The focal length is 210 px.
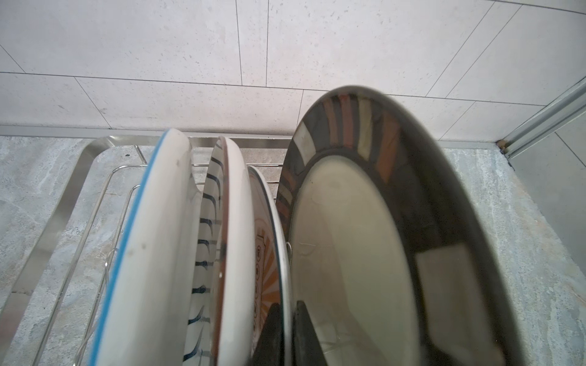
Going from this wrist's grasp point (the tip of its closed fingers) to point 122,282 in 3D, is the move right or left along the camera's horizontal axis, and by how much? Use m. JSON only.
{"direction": "left", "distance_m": 0.044}

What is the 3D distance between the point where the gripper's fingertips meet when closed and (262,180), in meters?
0.06

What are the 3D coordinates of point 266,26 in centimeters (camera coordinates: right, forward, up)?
(-1.9, 25.8, 20.1)

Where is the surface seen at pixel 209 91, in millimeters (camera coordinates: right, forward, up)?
(-115, 325, 156)

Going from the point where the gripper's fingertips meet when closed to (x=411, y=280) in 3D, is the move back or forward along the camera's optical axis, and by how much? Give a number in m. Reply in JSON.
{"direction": "back", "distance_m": 0.024}

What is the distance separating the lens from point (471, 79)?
1.082 ft

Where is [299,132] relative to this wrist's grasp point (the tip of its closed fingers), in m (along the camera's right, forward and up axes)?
(0.015, 0.079, 0.101)

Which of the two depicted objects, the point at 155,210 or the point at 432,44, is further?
the point at 432,44

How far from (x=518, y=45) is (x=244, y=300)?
1.545ft

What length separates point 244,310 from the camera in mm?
68

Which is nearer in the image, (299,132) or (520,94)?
(299,132)

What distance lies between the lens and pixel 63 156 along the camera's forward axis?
0.31 m

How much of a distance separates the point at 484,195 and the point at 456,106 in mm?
156

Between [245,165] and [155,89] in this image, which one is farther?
[155,89]

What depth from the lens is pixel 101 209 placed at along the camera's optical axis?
0.28 m

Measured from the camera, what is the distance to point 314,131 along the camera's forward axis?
15.0 centimetres

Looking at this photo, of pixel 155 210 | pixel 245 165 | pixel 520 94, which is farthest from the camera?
pixel 520 94

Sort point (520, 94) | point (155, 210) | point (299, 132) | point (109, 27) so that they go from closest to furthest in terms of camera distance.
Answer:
point (155, 210)
point (299, 132)
point (109, 27)
point (520, 94)

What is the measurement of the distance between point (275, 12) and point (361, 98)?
23.6cm

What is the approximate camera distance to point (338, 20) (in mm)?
256

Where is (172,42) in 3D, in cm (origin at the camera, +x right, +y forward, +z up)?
(-14.3, 26.7, 18.9)

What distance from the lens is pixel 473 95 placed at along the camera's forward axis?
1.161 feet

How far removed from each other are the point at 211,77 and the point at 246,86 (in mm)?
52

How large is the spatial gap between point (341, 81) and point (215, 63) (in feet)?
0.62

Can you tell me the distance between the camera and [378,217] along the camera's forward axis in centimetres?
9.0

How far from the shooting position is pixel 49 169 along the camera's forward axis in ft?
0.99

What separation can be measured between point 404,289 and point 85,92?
1.495ft
